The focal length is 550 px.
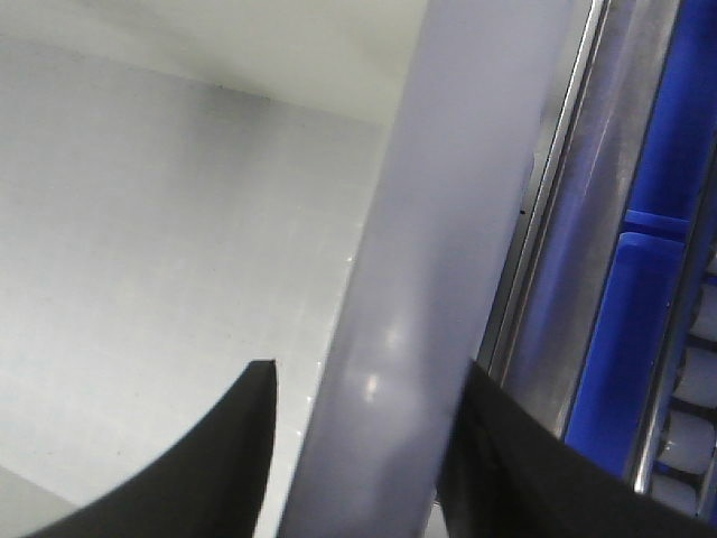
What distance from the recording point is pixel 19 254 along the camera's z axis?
0.330 m

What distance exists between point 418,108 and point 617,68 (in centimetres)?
26.2

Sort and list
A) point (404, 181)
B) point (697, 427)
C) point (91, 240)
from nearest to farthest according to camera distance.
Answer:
point (404, 181)
point (697, 427)
point (91, 240)

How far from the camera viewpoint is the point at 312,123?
0.943 feet

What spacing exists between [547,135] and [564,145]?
4.1cm

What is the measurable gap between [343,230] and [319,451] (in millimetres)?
200

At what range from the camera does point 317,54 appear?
192 mm

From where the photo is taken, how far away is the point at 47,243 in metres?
0.326

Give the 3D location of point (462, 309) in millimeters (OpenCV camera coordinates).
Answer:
(14, 8, 76)

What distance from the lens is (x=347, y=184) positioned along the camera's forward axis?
28.1 cm

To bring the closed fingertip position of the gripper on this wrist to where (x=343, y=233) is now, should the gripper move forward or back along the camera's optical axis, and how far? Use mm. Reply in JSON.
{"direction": "forward", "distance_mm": 159}

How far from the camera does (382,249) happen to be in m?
0.075

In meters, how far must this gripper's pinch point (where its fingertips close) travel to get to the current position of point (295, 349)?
0.166

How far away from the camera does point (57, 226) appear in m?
0.326

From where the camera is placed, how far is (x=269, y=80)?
253 mm

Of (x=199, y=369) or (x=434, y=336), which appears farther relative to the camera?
(x=199, y=369)

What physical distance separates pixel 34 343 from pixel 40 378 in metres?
0.020

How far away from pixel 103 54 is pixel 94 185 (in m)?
0.073

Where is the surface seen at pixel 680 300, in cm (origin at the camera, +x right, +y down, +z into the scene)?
(16.4, 2.6, 28.8)

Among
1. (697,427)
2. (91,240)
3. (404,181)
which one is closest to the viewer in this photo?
(404,181)

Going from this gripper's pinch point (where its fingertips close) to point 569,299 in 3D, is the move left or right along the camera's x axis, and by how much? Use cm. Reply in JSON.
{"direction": "right", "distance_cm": 10.2}

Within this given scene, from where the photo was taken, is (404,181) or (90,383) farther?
(90,383)

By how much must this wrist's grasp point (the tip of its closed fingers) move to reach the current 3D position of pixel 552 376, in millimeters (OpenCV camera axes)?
(90, 29, 143)

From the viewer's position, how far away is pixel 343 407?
0.088m

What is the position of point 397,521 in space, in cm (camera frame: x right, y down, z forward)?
(0.4, 3.2, 6.6)

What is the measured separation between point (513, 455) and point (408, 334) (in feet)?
0.078

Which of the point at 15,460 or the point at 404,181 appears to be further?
the point at 15,460
